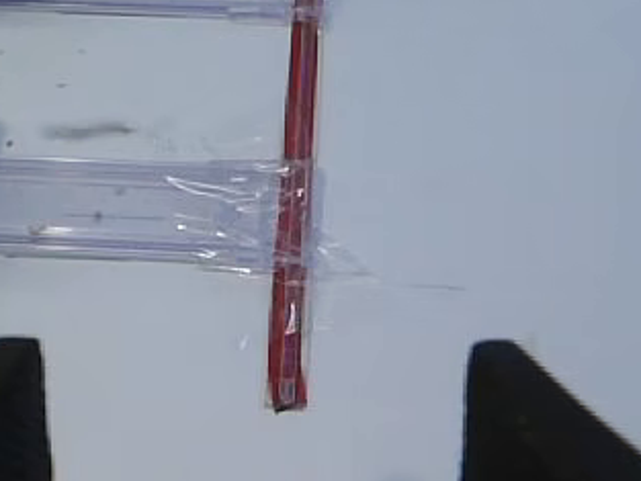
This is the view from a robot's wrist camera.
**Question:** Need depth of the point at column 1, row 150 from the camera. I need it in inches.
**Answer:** 13.6 inches

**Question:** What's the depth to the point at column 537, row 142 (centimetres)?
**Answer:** 35.4 centimetres

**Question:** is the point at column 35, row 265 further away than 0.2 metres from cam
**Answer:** Yes

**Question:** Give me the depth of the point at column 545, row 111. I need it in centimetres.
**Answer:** 36.0 centimetres

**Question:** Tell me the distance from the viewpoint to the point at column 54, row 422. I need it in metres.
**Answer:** 0.096 metres

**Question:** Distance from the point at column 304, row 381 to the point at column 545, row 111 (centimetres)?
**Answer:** 13.4 centimetres

